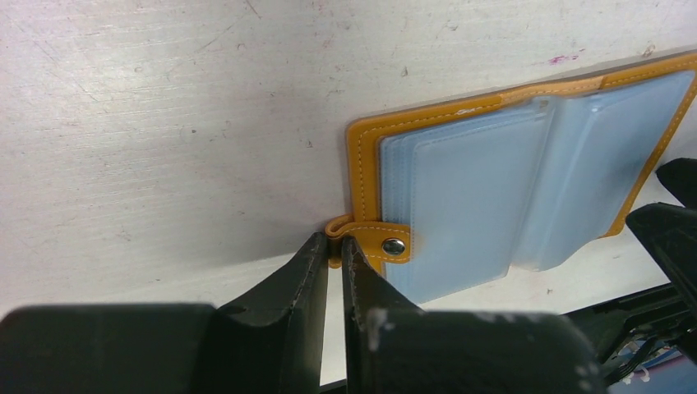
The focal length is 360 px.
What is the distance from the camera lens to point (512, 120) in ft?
0.435

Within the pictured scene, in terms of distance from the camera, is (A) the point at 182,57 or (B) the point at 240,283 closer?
(A) the point at 182,57

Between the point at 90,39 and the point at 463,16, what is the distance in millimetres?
106

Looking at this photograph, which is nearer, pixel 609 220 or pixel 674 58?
pixel 674 58

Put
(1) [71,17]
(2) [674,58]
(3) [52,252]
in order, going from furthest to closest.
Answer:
(2) [674,58], (3) [52,252], (1) [71,17]

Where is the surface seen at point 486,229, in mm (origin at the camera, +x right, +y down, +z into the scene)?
(64, 13, 163)

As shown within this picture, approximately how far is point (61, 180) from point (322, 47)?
8.9 cm

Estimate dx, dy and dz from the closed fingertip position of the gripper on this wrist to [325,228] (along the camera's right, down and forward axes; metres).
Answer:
(-0.004, -0.006, -0.003)

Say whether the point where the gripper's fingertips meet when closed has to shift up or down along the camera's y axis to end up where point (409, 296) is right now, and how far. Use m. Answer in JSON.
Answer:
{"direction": "down", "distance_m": 0.030}

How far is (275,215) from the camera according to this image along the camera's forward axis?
0.138 m

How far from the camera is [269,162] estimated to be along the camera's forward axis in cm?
12.3

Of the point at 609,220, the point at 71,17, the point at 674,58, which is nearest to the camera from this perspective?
the point at 71,17

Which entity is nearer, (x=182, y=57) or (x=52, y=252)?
(x=182, y=57)

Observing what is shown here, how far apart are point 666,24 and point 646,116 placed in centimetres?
3.8

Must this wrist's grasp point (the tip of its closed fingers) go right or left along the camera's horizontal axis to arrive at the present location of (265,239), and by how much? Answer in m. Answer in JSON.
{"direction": "left", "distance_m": 0.027}

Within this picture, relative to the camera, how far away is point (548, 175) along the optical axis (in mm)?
154

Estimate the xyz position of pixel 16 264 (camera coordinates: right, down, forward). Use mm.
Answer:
(-112, 21, 119)

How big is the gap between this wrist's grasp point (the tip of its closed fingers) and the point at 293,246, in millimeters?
17

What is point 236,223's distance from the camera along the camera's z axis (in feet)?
0.442

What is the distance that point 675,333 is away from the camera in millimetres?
339

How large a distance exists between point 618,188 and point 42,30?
0.238 m

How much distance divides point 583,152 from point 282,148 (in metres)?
0.125

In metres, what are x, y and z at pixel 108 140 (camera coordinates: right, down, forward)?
(-0.070, -0.018, 0.104)

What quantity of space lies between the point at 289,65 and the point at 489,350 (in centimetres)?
9.7

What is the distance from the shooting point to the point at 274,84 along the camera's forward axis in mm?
108

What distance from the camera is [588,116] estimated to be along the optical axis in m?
0.138

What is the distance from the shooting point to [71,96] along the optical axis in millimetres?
95
